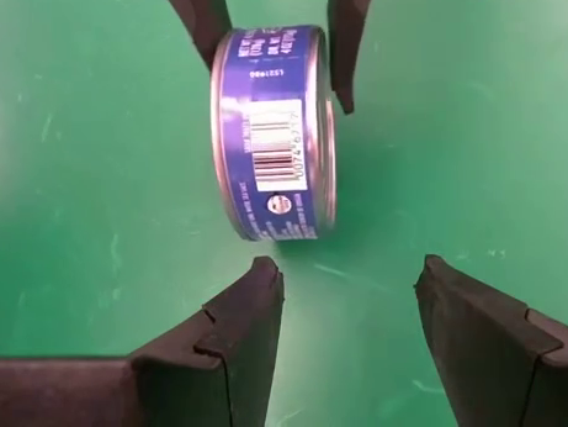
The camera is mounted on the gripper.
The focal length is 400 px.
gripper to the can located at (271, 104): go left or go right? left
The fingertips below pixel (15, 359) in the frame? no
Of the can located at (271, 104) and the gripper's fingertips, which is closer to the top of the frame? the can located at (271, 104)
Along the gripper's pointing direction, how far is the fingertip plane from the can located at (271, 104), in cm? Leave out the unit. 2.9
